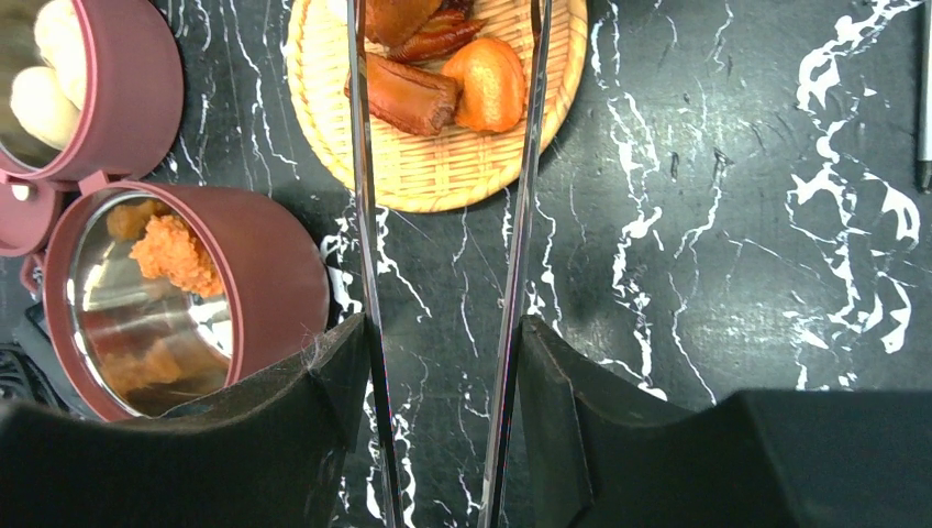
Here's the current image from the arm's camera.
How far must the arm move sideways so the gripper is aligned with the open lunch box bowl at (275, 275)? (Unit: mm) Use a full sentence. Lining my fingers up with the open lunch box bowl at (275, 275) takes a sideways move of 97 millimetres left.
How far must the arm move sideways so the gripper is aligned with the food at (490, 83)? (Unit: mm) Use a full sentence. Lining my fingers up with the food at (490, 83) takes a sideways move of 22 millimetres right.
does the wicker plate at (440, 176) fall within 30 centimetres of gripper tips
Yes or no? yes
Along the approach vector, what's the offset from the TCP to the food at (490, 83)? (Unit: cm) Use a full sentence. Counting only the direction the gripper points, the food at (490, 83) is ahead of the jaw tips by 14.4 centimetres.
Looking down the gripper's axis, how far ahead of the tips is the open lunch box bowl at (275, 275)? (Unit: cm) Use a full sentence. For the fingertips to be even with the open lunch box bowl at (275, 275), the arm must advance 8.5 centimetres.
